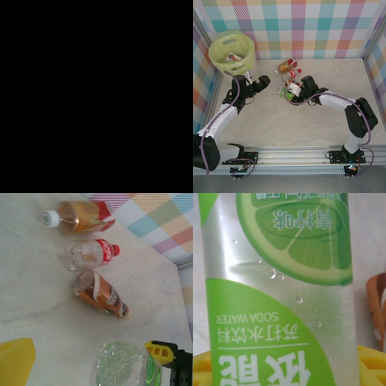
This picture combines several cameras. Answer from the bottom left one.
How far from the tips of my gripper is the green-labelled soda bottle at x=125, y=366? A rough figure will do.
about 11cm
